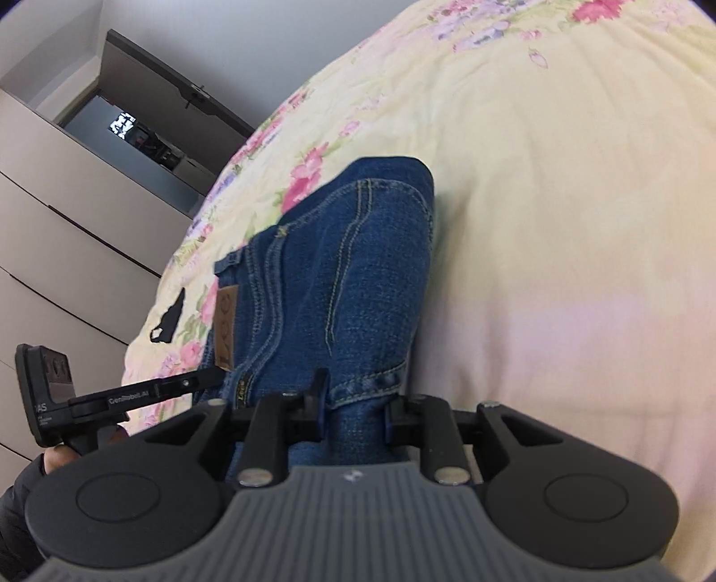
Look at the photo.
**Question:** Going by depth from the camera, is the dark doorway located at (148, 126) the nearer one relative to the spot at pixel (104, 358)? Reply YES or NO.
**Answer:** NO

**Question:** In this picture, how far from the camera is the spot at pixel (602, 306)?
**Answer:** 10.0 centimeters

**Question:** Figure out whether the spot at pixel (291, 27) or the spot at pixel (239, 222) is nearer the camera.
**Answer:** The spot at pixel (239, 222)

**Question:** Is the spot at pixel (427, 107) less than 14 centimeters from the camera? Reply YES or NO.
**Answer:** NO

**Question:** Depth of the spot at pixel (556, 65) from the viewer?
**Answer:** 16.6 centimeters

